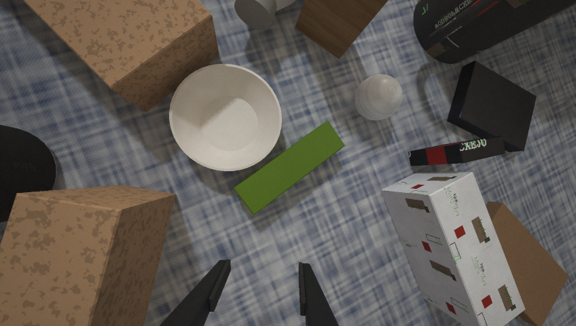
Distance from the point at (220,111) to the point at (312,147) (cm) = 8.4
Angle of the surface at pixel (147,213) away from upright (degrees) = 0
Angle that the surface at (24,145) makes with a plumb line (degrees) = 0
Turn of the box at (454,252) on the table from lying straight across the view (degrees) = 67
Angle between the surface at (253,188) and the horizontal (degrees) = 0
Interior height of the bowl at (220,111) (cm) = 2.1
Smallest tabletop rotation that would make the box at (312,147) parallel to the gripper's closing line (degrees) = 38
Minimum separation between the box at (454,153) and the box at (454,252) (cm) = 0.8
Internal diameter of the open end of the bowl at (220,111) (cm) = 7.9
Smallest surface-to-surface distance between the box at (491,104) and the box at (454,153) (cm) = 2.6
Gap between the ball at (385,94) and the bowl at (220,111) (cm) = 7.1
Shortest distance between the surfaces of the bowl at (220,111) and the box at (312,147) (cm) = 0.6
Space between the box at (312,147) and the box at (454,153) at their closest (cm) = 7.9
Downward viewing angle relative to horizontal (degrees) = 78
